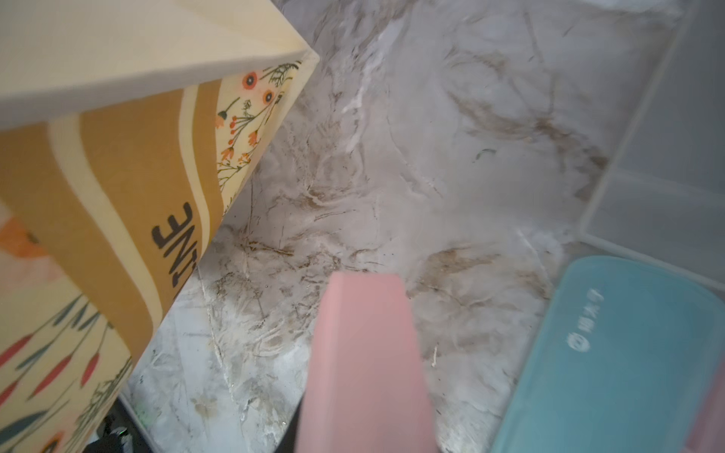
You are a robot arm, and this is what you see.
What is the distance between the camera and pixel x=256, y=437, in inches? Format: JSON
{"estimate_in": 12}
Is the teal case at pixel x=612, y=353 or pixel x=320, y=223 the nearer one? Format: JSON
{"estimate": "teal case at pixel x=612, y=353"}
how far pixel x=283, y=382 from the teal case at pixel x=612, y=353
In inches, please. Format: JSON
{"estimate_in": 11}
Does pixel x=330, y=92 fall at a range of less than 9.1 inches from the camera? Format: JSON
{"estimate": false}
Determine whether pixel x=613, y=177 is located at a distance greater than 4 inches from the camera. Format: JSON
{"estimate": true}
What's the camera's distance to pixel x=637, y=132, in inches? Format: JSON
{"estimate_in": 6}
